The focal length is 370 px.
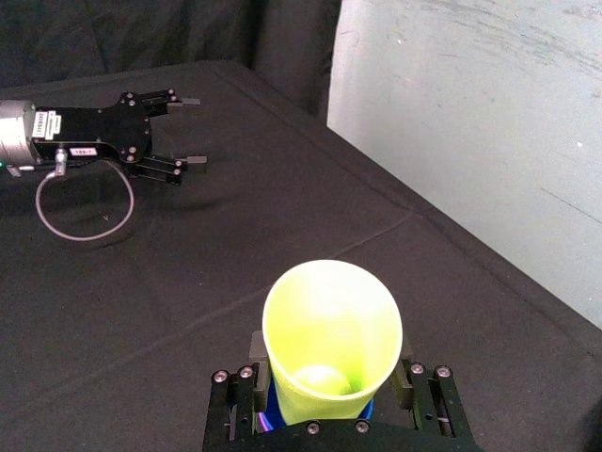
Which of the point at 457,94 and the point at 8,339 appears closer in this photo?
the point at 8,339

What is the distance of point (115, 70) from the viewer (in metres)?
0.702

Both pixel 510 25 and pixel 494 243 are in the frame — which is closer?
pixel 510 25

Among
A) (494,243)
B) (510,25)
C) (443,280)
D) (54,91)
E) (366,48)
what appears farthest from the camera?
(366,48)

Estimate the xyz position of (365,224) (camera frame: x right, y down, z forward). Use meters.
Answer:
(0.072, -0.009, 0.442)

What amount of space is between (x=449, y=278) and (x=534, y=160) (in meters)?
0.350

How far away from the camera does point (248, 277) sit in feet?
1.220

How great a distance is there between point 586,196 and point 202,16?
74.1 centimetres

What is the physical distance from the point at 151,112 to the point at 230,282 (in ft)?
0.637

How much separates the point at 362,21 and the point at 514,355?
76.9 centimetres

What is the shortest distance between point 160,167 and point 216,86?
1.343ft

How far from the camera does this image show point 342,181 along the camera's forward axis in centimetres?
50.4

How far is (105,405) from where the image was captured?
0.274 metres

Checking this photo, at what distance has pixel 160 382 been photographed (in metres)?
0.289

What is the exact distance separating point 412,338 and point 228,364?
0.537 feet

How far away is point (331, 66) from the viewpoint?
822 millimetres

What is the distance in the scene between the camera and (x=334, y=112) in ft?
3.351

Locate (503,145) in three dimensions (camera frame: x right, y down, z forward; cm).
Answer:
(34.5, -15.0, 63.8)

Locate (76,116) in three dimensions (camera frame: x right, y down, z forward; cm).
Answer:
(-21.2, -10.7, 34.1)

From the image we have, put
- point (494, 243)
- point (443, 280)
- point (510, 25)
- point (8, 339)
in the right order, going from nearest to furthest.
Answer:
1. point (8, 339)
2. point (443, 280)
3. point (510, 25)
4. point (494, 243)

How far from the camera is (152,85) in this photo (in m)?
0.675

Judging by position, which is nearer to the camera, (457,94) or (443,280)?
(443,280)

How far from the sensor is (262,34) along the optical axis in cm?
80.8
